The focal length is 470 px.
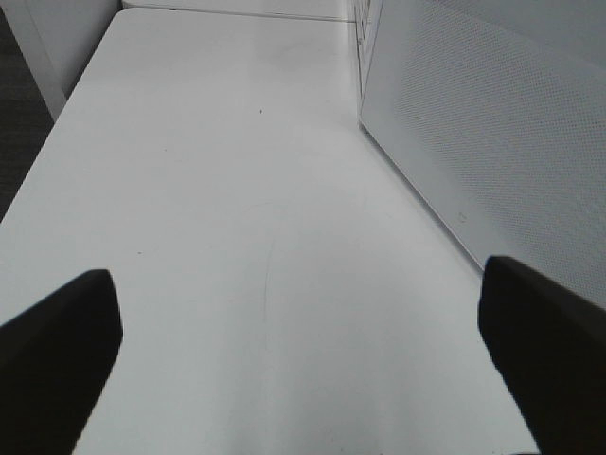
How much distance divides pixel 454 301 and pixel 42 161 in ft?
1.39

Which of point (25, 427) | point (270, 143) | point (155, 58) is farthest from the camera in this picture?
point (155, 58)

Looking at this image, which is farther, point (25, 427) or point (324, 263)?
point (324, 263)

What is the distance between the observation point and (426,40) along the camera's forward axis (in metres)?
0.40

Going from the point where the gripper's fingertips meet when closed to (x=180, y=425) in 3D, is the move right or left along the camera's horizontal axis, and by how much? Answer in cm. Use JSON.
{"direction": "left", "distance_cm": 8.4}

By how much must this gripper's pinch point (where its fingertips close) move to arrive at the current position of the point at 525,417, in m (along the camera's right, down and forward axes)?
(0.050, 0.015, -0.015)

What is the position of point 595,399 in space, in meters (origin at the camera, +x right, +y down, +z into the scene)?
(0.051, 0.033, 0.082)

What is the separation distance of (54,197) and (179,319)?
0.19 meters

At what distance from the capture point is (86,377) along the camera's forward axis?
104 mm

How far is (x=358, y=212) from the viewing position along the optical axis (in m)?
0.46

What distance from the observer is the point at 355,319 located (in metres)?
0.39

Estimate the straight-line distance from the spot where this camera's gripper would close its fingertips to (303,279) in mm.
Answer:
290

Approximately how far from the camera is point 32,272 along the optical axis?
1.304 feet

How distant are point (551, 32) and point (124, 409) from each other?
376 mm

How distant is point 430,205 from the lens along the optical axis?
1.524 feet

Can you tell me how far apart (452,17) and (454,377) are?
0.28 m

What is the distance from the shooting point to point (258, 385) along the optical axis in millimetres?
348

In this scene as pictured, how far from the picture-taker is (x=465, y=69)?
365 mm

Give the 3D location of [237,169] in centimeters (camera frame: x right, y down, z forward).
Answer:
(-6.8, -3.9, 49.1)

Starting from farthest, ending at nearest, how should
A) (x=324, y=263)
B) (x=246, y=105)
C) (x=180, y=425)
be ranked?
(x=246, y=105), (x=324, y=263), (x=180, y=425)

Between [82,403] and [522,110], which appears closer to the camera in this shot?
[82,403]

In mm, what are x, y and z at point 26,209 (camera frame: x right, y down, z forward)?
(-257, 2, 440)

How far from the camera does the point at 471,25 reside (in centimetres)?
34.6

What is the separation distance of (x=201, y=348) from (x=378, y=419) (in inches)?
5.58

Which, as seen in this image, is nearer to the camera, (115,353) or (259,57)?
(115,353)

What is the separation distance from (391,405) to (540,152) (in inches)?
8.21

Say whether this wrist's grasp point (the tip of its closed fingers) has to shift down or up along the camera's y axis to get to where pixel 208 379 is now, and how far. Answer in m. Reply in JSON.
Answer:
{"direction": "down", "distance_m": 0.096}
